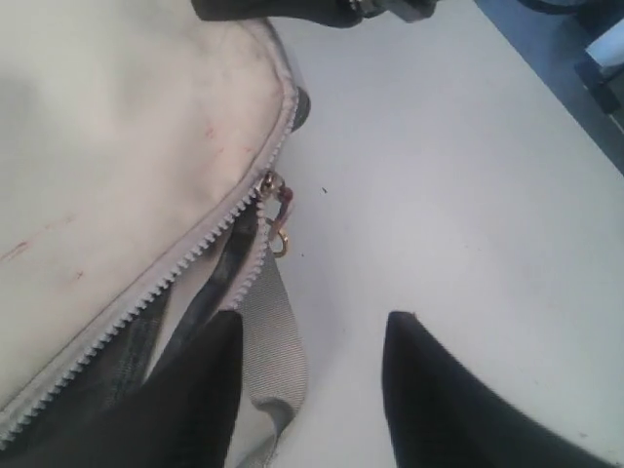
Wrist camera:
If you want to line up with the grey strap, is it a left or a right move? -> left
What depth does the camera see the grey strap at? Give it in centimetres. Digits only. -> 25.1
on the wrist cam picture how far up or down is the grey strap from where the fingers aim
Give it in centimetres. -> 10.4 down
